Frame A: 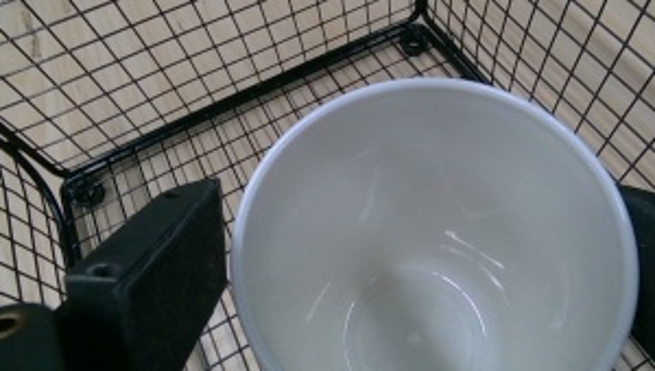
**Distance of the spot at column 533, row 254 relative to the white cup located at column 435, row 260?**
28 mm.

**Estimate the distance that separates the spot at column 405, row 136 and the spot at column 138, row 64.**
217 mm.

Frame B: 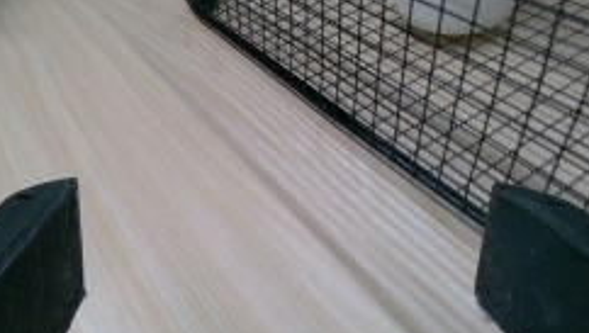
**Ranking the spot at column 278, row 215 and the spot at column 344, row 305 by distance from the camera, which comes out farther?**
The spot at column 278, row 215.

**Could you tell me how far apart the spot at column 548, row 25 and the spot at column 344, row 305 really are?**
217 mm.

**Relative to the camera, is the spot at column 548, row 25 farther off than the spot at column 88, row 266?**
Yes.

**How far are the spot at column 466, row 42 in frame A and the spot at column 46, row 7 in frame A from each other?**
256 mm.

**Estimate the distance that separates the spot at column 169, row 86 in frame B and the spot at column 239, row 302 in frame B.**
157 mm.

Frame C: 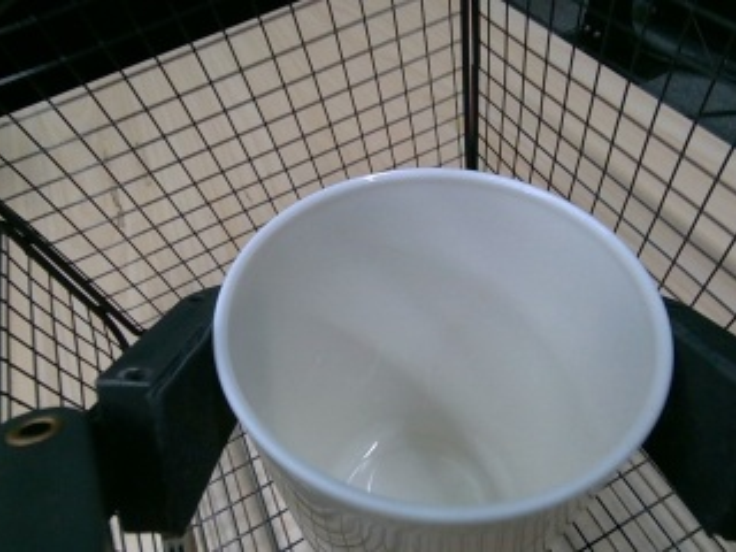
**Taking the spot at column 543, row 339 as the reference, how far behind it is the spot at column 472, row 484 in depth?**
33 mm.

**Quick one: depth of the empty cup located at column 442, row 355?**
119 mm.

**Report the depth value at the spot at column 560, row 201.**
80 mm.

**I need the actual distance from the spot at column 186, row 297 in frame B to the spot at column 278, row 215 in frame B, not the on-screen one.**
55 mm.

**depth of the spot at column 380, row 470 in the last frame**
130 mm.

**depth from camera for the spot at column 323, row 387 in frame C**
104 mm.

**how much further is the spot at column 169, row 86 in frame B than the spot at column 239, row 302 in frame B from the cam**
108 mm.

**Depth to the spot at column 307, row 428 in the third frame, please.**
99 mm.

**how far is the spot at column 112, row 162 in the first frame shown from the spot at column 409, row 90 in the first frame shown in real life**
184 mm.

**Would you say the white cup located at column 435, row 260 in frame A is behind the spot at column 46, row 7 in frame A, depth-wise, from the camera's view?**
No.

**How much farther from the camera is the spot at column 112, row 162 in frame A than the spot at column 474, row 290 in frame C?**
132 mm.

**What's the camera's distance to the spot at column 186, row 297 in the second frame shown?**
203 mm.

